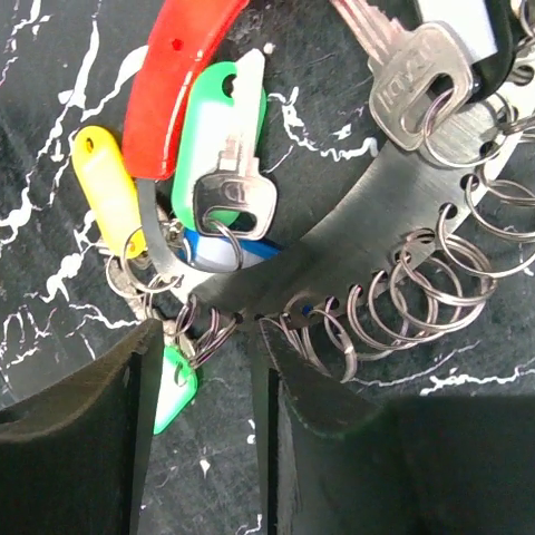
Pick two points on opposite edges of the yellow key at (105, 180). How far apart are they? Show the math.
True span ≈ 4.9 cm
Endpoints: (83, 128), (137, 255)
Span in pixels = √((137 - 83)² + (255 - 128)²) = 138 px
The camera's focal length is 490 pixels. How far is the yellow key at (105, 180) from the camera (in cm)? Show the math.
Depth = focal length · true span / span in pixels = 490 · 4.9 / 138 = 17.4 cm
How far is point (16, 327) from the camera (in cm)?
23.3
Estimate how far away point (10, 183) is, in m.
0.206
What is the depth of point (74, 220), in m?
0.192
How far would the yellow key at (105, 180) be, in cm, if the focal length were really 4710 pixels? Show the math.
Depth = focal length · true span / span in pixels = 4710 · 4.9 / 138 = 167.2 cm
